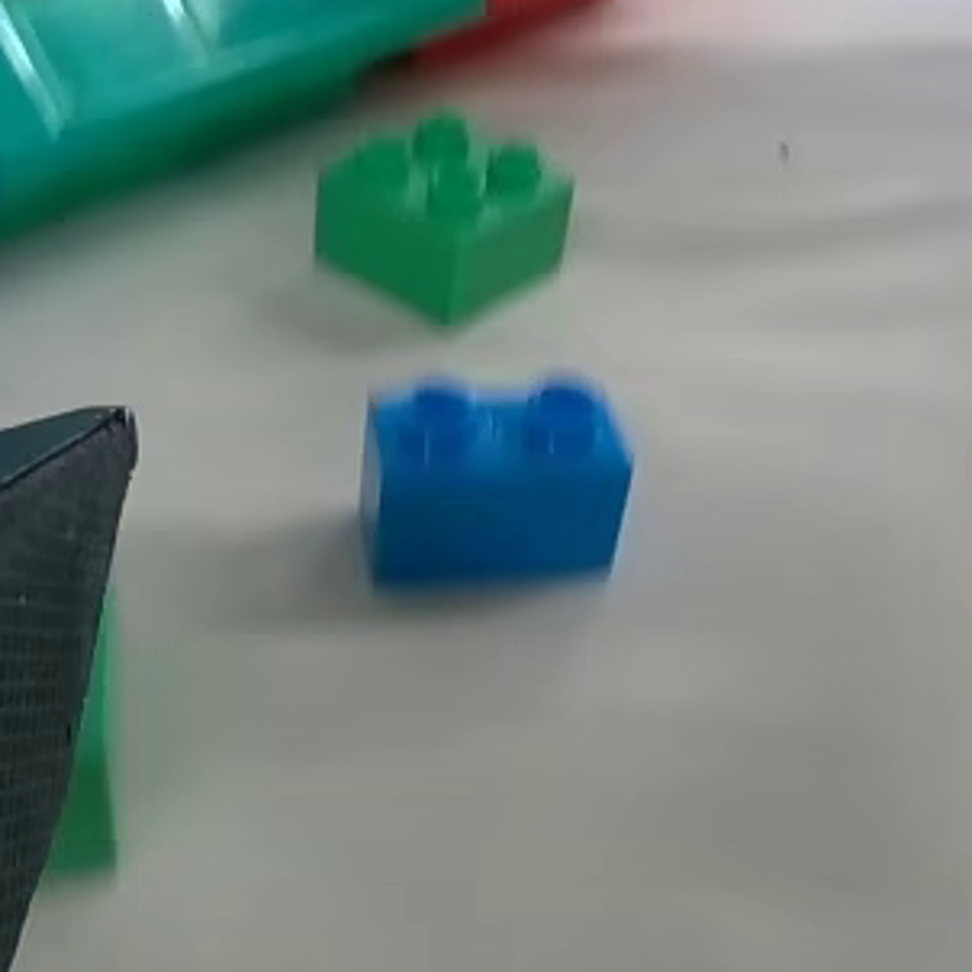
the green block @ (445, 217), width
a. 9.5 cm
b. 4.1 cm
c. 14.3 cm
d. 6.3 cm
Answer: b
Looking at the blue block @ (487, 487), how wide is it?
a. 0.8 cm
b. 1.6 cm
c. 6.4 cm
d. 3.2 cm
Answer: d
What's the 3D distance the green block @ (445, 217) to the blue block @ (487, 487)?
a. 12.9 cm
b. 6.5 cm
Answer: b
